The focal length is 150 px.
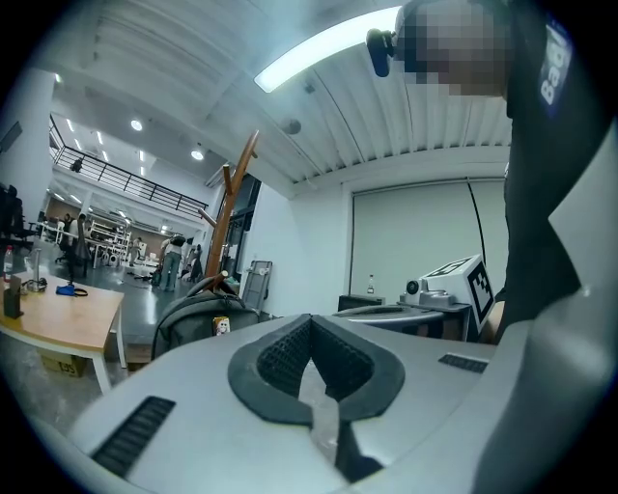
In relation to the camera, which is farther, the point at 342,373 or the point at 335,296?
the point at 335,296

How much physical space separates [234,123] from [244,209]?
248.3 centimetres

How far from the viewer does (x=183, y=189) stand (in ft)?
13.734

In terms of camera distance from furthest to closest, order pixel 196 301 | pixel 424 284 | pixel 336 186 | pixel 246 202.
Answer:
1. pixel 246 202
2. pixel 336 186
3. pixel 196 301
4. pixel 424 284

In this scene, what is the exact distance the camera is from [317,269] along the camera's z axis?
2112 mm

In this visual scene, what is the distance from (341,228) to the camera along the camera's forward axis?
2072 mm

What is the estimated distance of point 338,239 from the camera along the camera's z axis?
2052 mm

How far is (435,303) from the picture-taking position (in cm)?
11.3

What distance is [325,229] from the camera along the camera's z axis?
2.194m

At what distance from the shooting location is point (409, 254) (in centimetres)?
164.2

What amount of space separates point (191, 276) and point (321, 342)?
5.336m

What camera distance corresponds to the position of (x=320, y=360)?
9.1cm

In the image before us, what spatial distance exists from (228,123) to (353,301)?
2454 millimetres

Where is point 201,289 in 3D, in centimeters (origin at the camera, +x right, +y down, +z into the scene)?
(-26.0, 10.6, 29.6)

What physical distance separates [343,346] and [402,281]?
196.1 centimetres

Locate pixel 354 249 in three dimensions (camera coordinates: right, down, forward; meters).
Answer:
(0.648, 0.048, 2.037)

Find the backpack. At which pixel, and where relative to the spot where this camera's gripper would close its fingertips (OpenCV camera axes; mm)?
(192, 319), offset (-254, 103, 129)

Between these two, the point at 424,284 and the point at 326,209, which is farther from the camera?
the point at 326,209
